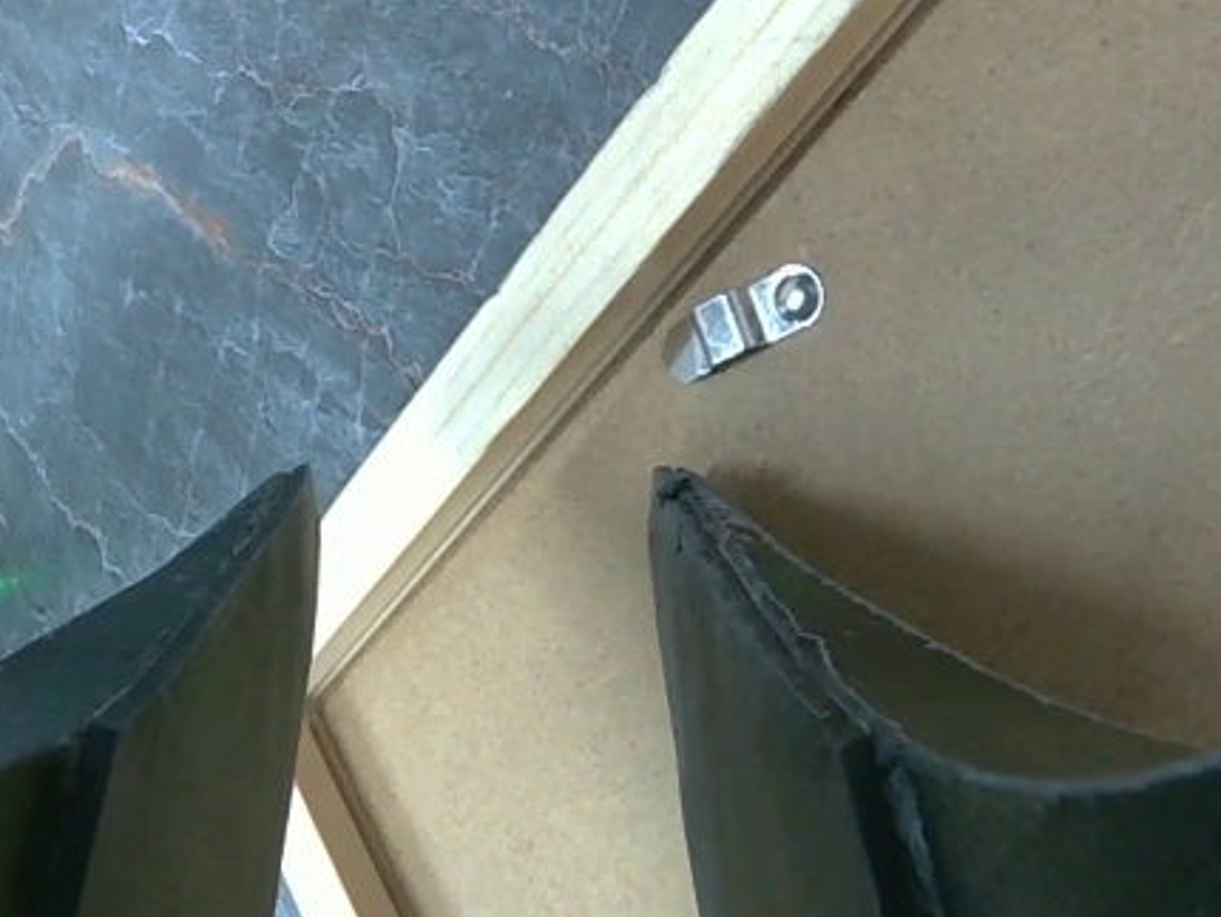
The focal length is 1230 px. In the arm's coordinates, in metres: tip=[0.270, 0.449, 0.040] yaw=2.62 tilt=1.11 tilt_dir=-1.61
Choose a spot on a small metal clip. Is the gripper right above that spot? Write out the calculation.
Small metal clip: at (756, 313)
Where the gripper would land: (595, 486)
Offset right in the image ≈ 0.026 m
Offset up in the image ≈ 0.022 m
Image right, in the arm's axes = (cos(yaw), sin(yaw)) = (cos(2.62), sin(2.62)) = (-0.867, 0.498)
Image up, in the arm's axes = (-sin(yaw), cos(yaw)) = (-0.498, -0.867)
Move = offset right * image right + offset up * image up = 0.026 * (-0.867, 0.498) + 0.022 * (-0.498, -0.867) = (-0.033, -0.006) m
New position = tip + move = (0.270, 0.449) + (-0.033, -0.006) = (0.237, 0.443) m
Distance to move = sqrt((-0.033)^2 + (-0.006)^2) = 0.034 m
Lined up (within 0.02 m)? 0.034 >= 0.02, so no
